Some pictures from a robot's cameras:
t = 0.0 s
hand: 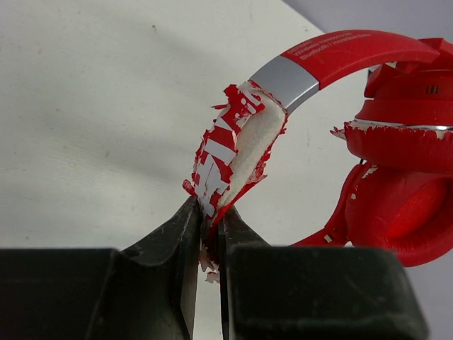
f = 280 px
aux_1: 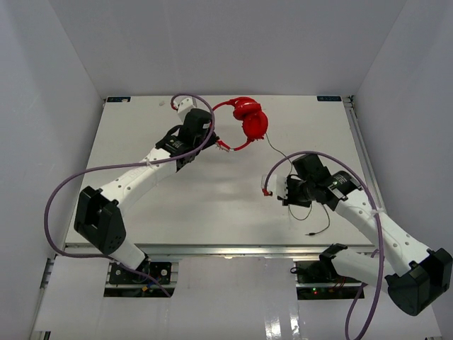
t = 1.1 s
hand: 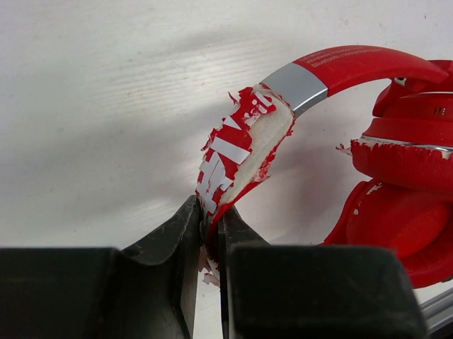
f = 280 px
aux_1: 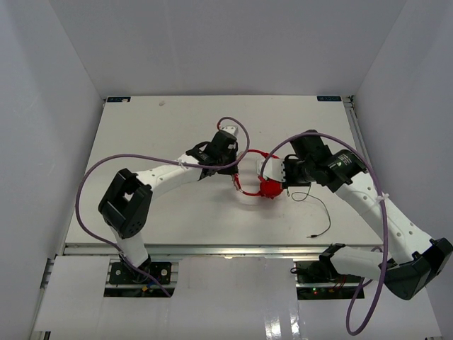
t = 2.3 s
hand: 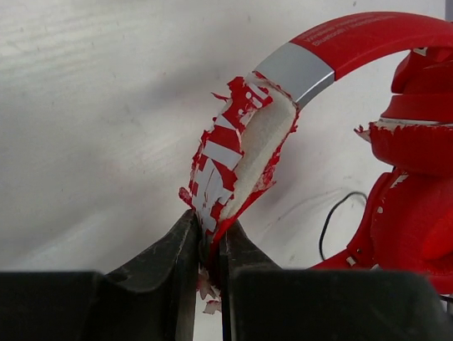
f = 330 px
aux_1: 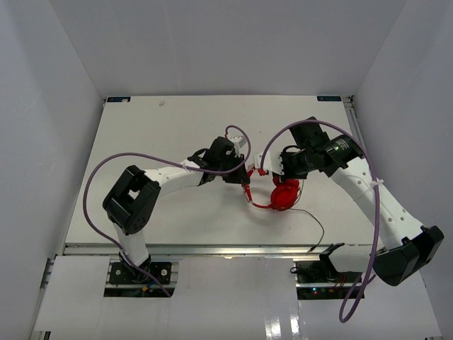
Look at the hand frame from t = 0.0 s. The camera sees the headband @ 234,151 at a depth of 0.10 meters.
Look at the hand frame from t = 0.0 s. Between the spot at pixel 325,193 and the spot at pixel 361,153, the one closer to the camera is the spot at pixel 361,153.
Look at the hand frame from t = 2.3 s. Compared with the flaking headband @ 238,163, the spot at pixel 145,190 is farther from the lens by 0.09 meters.
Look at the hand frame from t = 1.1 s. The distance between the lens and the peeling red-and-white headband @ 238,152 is 0.10 meters.
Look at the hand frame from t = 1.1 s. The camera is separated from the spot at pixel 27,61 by 0.18 meters.
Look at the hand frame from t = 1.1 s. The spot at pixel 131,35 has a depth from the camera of 0.19 meters.
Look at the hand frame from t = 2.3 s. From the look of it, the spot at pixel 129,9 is 0.17 meters from the camera.
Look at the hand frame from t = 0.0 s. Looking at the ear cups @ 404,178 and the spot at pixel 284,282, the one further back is the ear cups @ 404,178.
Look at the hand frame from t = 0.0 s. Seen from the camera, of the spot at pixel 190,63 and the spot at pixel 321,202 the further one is the spot at pixel 321,202.
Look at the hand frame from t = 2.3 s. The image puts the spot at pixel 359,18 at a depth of 0.11 meters.
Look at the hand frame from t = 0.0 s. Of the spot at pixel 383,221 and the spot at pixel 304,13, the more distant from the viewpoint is the spot at pixel 304,13.
